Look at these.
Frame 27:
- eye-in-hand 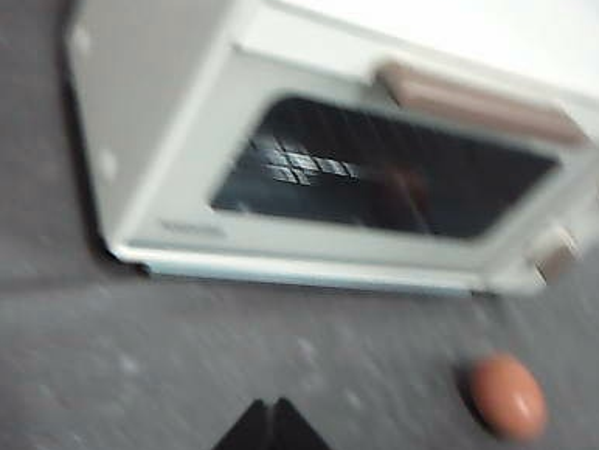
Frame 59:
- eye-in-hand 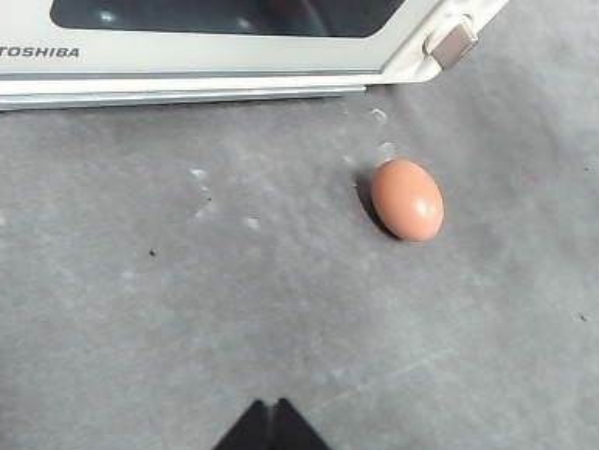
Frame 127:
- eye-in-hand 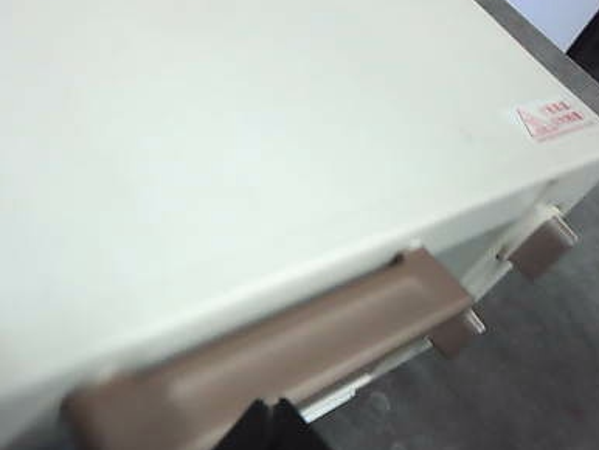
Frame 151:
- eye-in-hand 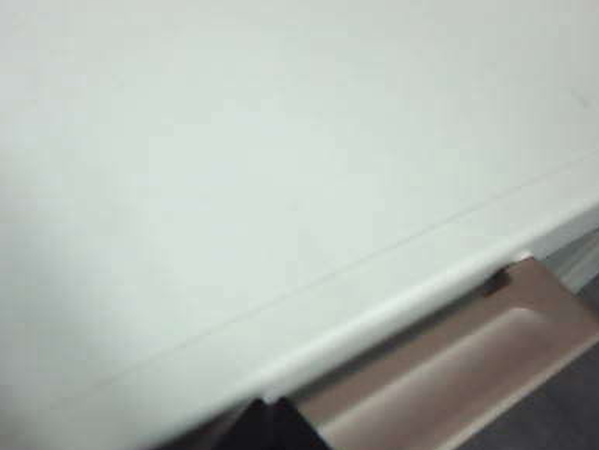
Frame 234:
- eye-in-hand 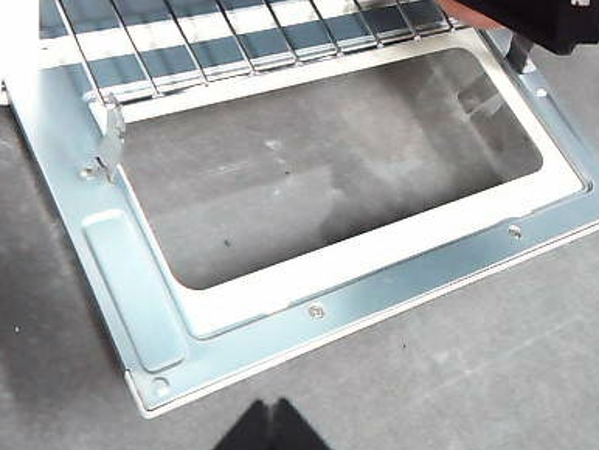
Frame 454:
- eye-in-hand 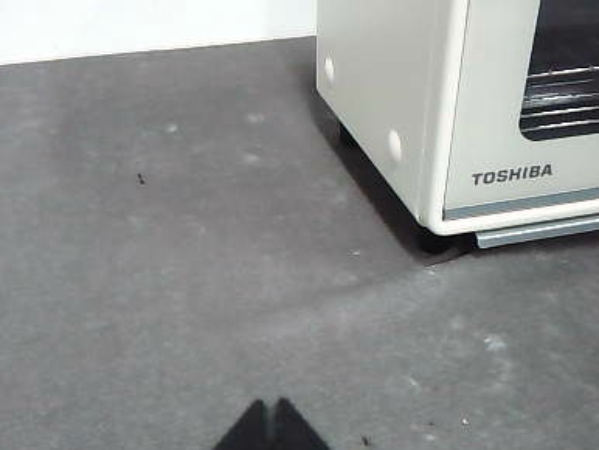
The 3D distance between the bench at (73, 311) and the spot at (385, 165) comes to 18.1 centimetres.
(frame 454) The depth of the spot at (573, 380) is 30.1 centimetres.
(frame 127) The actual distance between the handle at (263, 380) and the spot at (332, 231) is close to 5.3 centimetres.
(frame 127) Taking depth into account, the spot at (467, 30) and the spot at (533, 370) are 27.6 centimetres apart.
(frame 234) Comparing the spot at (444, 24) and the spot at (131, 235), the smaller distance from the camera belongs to the spot at (131, 235).
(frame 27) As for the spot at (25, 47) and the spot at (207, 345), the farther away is the spot at (25, 47).
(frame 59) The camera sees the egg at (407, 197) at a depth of 47.3 centimetres.
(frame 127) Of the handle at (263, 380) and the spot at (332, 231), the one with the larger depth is the spot at (332, 231).
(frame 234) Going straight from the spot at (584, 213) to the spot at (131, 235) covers 24.8 centimetres.
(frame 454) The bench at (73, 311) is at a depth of 34.2 centimetres.
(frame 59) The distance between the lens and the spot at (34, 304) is 32.7 centimetres.
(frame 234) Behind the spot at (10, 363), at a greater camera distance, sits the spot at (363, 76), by 14.7 centimetres.
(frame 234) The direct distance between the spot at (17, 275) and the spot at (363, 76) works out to 23.8 centimetres.
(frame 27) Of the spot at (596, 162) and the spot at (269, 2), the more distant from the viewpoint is the spot at (596, 162).
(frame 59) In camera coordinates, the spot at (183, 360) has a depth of 35.2 centimetres.
